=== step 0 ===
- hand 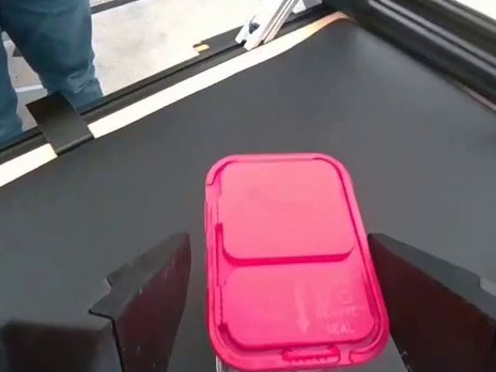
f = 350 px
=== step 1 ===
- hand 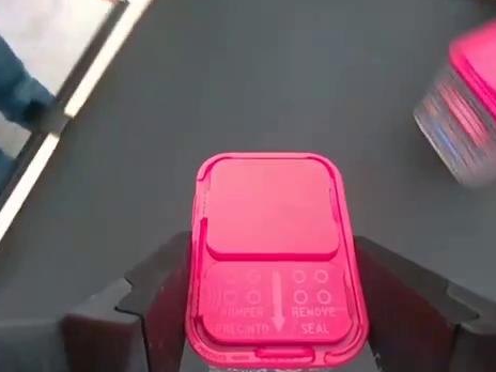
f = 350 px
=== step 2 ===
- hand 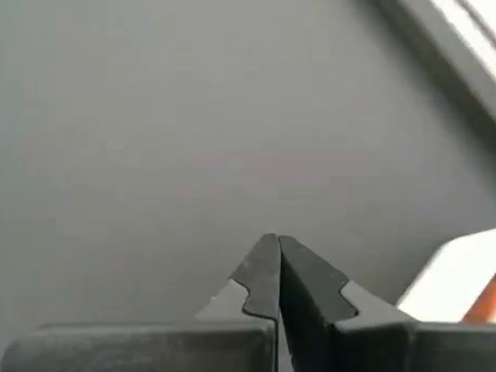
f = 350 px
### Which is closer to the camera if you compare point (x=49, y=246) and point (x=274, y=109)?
point (x=49, y=246)

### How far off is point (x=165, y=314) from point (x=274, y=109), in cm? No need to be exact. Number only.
13

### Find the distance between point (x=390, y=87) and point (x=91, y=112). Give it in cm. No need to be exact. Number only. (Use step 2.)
18

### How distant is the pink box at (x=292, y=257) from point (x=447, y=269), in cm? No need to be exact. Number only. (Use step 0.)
4

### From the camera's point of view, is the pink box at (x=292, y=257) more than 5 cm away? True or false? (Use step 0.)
true

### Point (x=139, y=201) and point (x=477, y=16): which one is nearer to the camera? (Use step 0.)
point (x=139, y=201)

